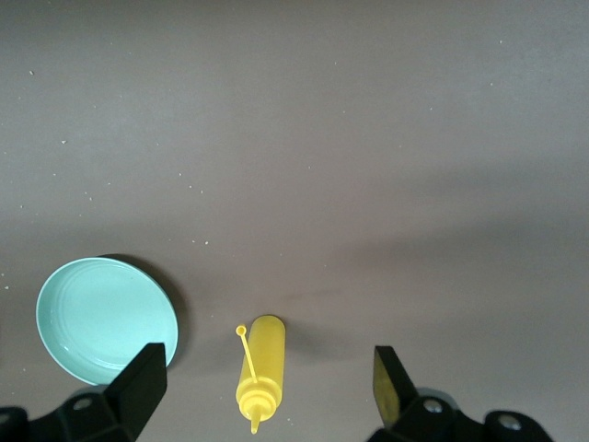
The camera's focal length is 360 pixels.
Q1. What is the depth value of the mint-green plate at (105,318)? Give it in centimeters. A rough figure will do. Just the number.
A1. 51

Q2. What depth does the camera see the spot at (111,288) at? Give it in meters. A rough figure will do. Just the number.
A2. 0.49

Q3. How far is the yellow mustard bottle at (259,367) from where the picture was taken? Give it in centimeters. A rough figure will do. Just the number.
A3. 38

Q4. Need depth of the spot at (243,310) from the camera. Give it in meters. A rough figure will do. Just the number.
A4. 0.50

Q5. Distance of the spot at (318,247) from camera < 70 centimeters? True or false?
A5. True.

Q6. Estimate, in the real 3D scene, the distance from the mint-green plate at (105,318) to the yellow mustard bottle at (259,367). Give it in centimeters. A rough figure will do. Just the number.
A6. 27

